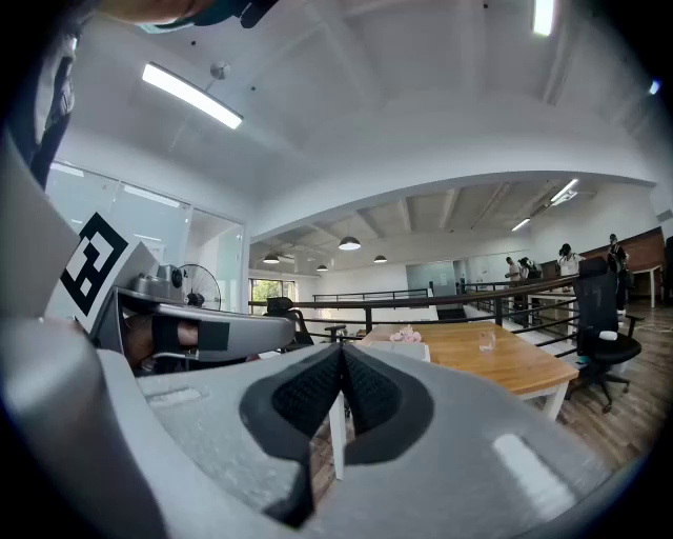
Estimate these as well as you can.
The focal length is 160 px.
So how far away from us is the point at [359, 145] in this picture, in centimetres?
201 centimetres.
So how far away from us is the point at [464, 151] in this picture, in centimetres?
137 centimetres.
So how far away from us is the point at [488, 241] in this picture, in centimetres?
513 centimetres.
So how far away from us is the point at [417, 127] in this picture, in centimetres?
167 centimetres.
